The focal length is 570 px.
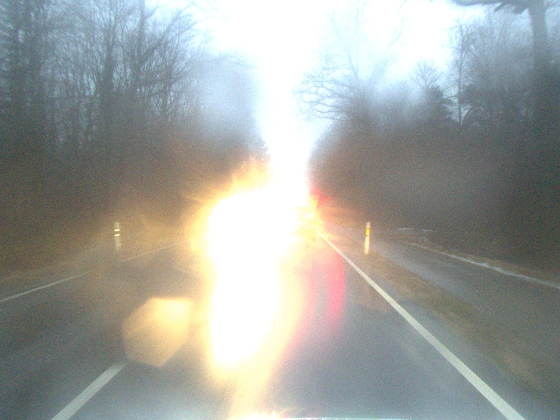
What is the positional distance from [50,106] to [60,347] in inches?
1025

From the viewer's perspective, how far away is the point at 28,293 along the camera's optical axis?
11.0 metres

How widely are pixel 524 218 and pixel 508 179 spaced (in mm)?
1924

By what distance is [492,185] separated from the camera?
91.0 feet

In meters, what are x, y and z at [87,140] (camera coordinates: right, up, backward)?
(-11.78, 4.09, -35.66)

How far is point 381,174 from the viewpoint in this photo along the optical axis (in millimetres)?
58812

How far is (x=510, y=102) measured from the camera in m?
22.6

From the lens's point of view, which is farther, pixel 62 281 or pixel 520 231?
pixel 520 231

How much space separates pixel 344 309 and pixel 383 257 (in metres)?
9.68

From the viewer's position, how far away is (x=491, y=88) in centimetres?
3428

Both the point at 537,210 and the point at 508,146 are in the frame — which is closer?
the point at 537,210

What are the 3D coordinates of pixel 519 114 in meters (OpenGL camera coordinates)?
(9.19, 3.49, -21.51)

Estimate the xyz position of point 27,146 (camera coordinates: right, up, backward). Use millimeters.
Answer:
(-10439, 2506, -24220)

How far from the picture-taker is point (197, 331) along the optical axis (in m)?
7.04

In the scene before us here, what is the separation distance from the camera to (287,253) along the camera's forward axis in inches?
900

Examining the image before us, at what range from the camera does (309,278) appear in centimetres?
2291

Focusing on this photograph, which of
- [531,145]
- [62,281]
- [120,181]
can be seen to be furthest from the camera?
[120,181]

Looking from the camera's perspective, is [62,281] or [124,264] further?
[124,264]

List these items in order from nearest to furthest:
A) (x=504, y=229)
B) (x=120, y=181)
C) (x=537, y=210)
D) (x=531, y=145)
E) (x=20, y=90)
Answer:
(x=537, y=210), (x=531, y=145), (x=504, y=229), (x=20, y=90), (x=120, y=181)

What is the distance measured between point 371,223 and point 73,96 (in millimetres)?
18361

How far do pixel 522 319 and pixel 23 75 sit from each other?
2839cm

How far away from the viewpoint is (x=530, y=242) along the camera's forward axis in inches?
916

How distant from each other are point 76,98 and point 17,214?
6.42 meters
